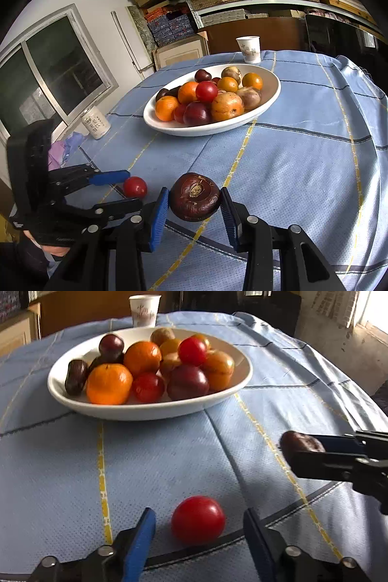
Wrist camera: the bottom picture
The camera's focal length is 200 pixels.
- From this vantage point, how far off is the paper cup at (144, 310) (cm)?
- 34.2 cm
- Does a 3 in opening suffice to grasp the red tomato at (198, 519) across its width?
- Yes
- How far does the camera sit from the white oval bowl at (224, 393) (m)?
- 0.169 m
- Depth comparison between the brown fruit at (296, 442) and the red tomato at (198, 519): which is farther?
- The brown fruit
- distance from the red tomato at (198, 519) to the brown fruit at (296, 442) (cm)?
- 8.7 cm
